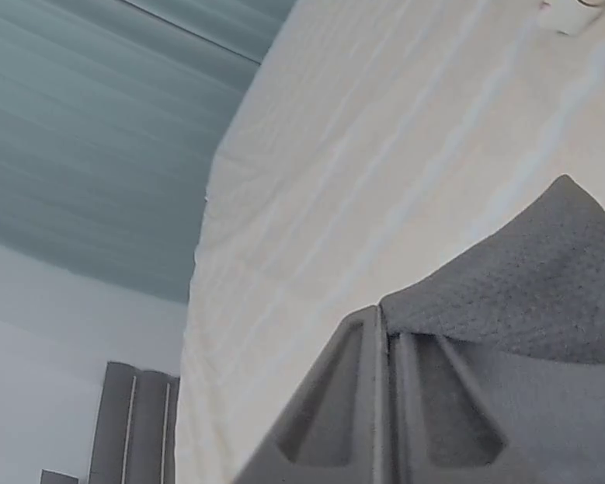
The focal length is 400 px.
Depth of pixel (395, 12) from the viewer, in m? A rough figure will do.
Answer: 0.45
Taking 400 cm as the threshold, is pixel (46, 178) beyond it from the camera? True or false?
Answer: False
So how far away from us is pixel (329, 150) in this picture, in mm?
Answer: 508
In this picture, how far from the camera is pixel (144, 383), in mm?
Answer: 2145
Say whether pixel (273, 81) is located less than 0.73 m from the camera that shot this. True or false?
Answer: False
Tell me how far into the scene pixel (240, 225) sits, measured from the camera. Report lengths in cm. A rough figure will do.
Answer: 83
